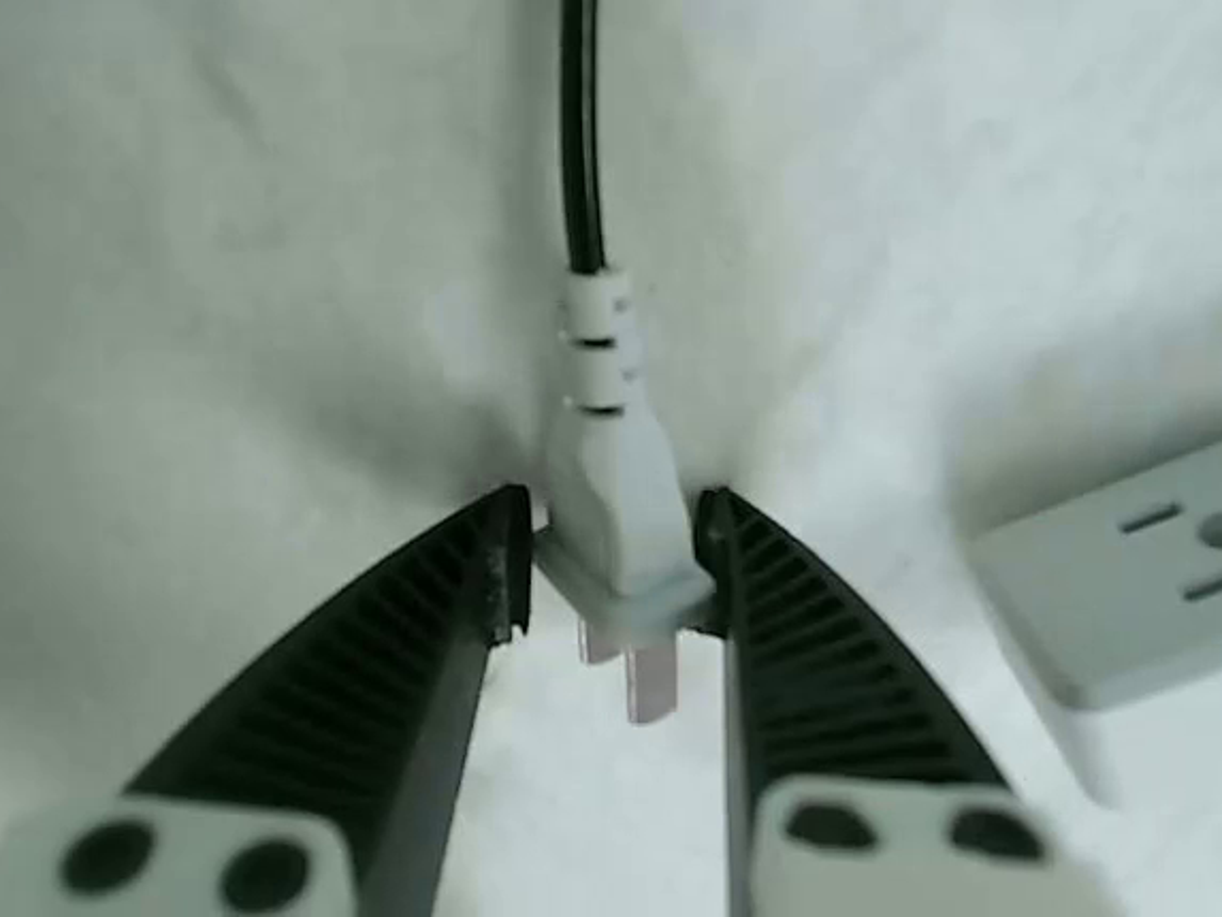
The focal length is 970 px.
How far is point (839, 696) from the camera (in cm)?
9.1
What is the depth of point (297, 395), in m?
0.117
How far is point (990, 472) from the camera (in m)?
0.118
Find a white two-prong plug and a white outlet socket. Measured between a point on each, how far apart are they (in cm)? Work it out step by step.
White two-prong plug: pixel (619, 515), depth ≈ 11.0 cm
White outlet socket: pixel (1146, 587), depth ≈ 10.2 cm
Gap in the image plane ≈ 5.5 cm
Depth gap = 11.0 − 10.2 = 0.8 cm
Distance = √(gap in the image plane² + depth gap²) = √(5.5² + 0.8²) = 5.6 cm
